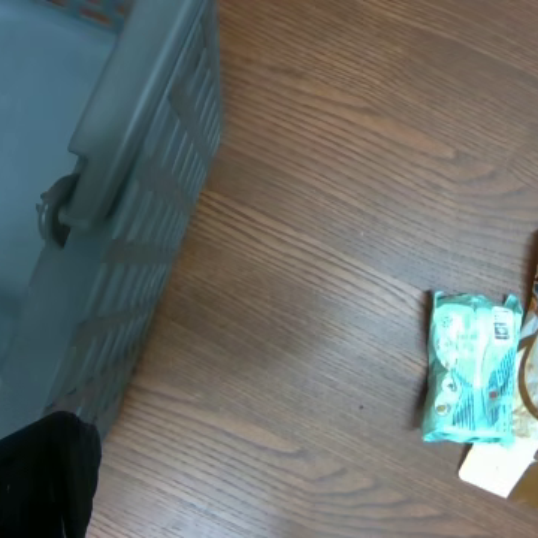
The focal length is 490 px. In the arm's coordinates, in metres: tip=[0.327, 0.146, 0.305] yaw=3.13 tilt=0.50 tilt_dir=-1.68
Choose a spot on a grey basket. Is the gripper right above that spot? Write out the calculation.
Grey basket: at (8, 94)
Going straight down, the gripper lands at: (293, 325)
Offset right in the image ≈ -0.229 m
Offset up in the image ≈ 0.181 m
Image right, in the arm's axes = (cos(yaw), sin(yaw)) = (cos(3.13), sin(3.13)) = (-1.000, 0.012)
Image up, in the arm's axes = (-sin(yaw), cos(yaw)) = (-0.012, -1.000)
Move = offset right × image right + offset up × image up = -0.229 × (-1.000, 0.012) + 0.181 × (-0.012, -1.000) = (0.227, -0.184) m
Target = tip + move = (0.327, 0.146) + (0.227, -0.184) = (0.554, -0.038) m
Length of the move = √(0.227² + (-0.184)²) = 0.292 m
Lined up (within 0.02 m)? 0.292 ≥ 0.02, so no
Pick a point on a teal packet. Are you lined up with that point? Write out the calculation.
Teal packet: at (475, 323)
Going straight down, the gripper lands at: (293, 325)
Offset right in the image ≈ 0.145 m
Offset up in the image ≈ 0.006 m
Image right, in the arm's axes = (cos(yaw), sin(yaw)) = (cos(3.13), sin(3.13)) = (-1.000, 0.012)
Image up, in the arm's axes = (-sin(yaw), cos(yaw)) = (-0.012, -1.000)
Move = offset right × image right + offset up × image up = 0.145 × (-1.000, 0.012) + 0.006 × (-0.012, -1.000) = (-0.145, -0.004) m
Target = tip + move = (0.327, 0.146) + (-0.145, -0.004) = (0.182, 0.142) m
Length of the move = √((-0.145)² + (-0.004)²) = 0.145 m
Lined up (within 0.02 m)? 0.145 ≥ 0.02, so no
